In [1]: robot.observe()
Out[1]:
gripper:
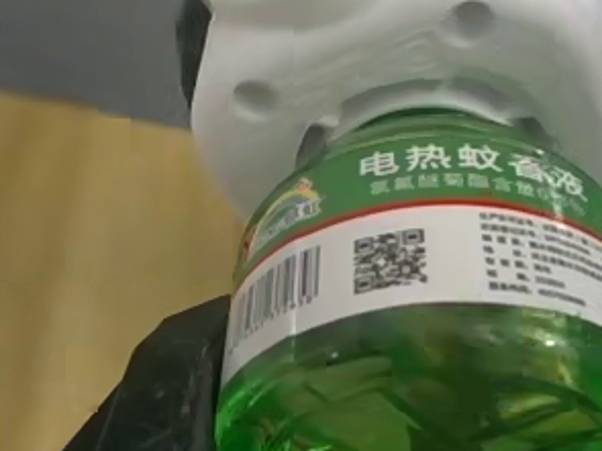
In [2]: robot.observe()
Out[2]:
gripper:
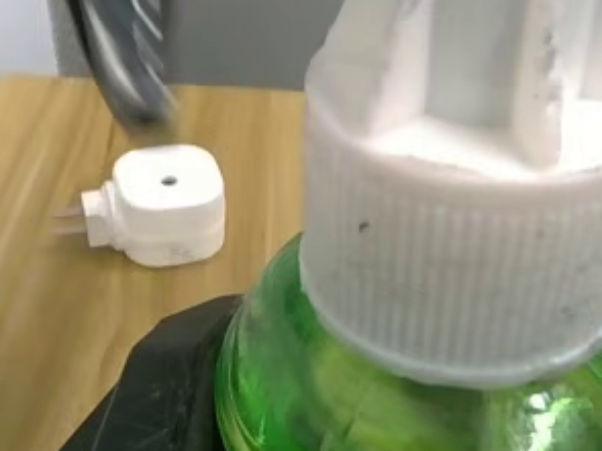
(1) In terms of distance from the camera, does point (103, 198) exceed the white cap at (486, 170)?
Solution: Yes.
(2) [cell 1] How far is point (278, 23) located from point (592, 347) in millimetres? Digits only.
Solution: 49
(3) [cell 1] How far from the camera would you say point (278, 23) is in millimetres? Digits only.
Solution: 89
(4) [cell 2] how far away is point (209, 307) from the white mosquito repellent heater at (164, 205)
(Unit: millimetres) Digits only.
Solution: 300
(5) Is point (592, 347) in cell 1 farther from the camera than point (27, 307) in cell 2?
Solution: No.
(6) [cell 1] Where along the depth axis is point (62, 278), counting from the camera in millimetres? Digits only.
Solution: 431
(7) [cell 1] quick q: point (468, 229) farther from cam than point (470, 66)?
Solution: No.
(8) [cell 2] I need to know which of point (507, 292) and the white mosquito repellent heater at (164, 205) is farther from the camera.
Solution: white mosquito repellent heater at (164, 205)
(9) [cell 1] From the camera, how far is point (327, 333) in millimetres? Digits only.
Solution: 63
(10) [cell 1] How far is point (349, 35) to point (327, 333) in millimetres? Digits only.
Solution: 37
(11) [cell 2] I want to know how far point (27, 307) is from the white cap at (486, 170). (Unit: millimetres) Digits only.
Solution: 376
